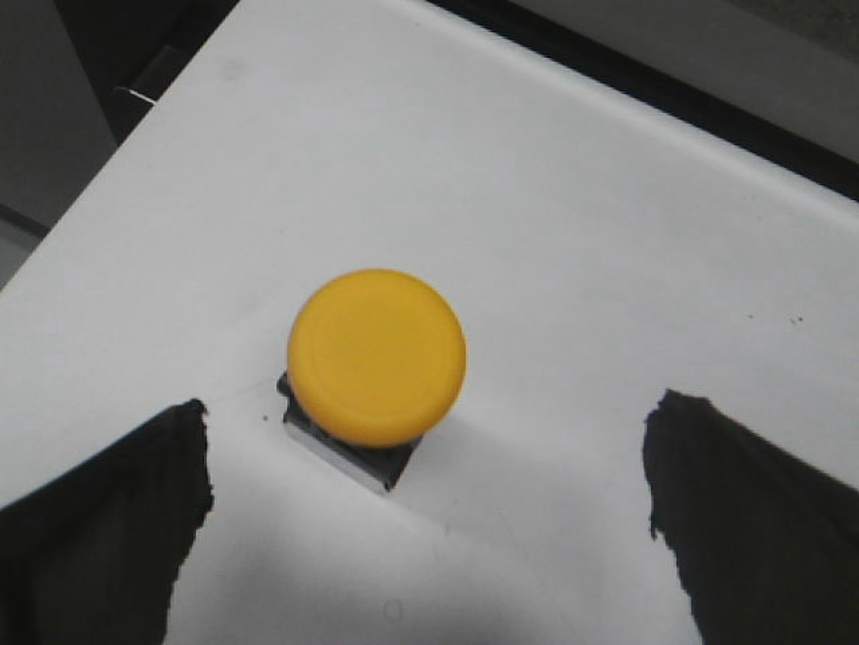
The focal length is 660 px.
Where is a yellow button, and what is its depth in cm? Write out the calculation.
Pixel: (377, 341)
Endpoints: (314, 295), (438, 419)
Size in the image = sqrt((438 - 314)^2 + (419 - 295)^2) = 175 px
True size ≈ 3.8 cm
Distance from the camera = focal length * true size / size in the image = 660 * 3.8 / 175 = 14.3 cm
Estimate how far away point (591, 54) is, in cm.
28.1
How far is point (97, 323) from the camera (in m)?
0.207
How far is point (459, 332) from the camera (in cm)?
14.6
